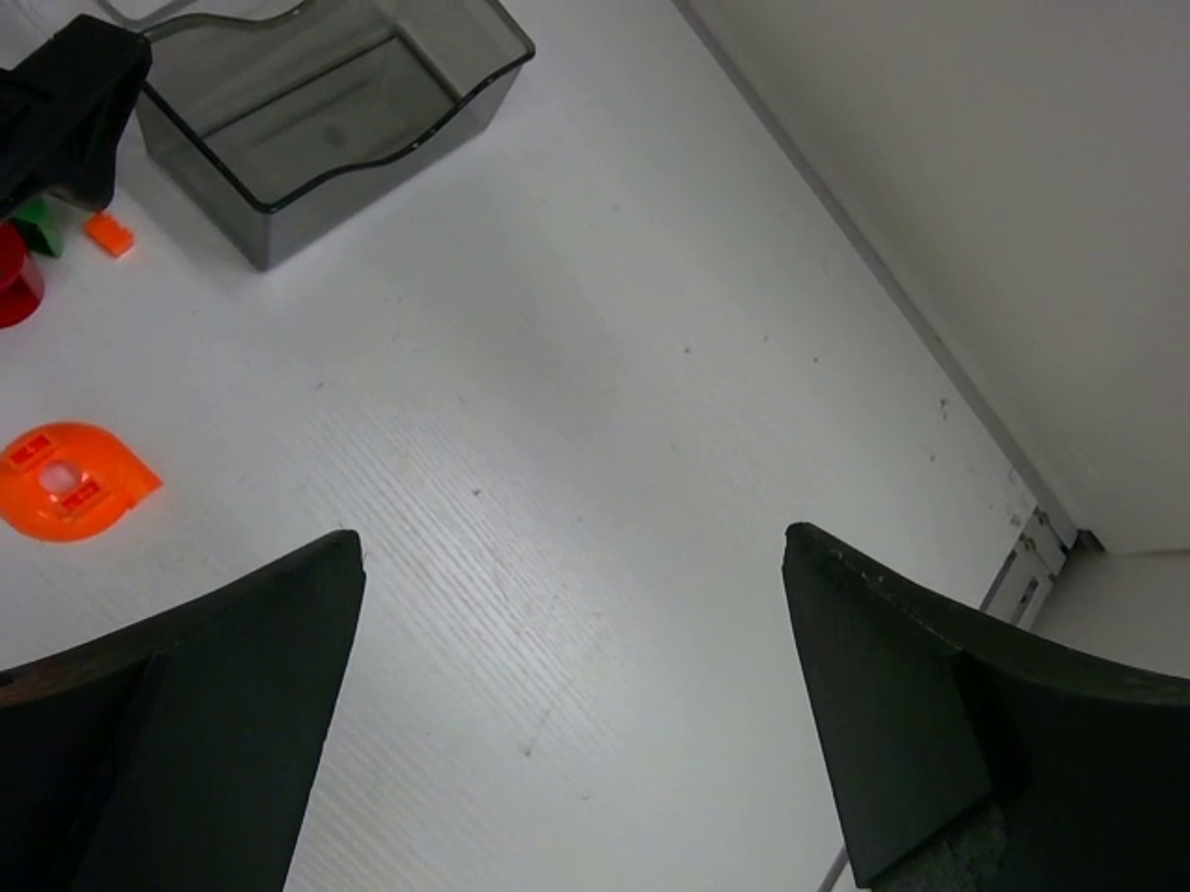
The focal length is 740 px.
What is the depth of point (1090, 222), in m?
0.428
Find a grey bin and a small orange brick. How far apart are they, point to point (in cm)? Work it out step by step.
Grey bin: pixel (287, 119), depth ≈ 35.4 cm
Small orange brick: pixel (105, 231), depth ≈ 30.4 cm
Offset in the image plane ≈ 8.8 cm
Depth offset = 35.4 − 30.4 = 5.0 cm
Distance = √(offset in the image plane² + depth offset²) = √(8.8² + 5.0²) = 10.1 cm
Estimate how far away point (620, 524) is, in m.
0.386
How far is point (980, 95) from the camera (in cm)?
42.4
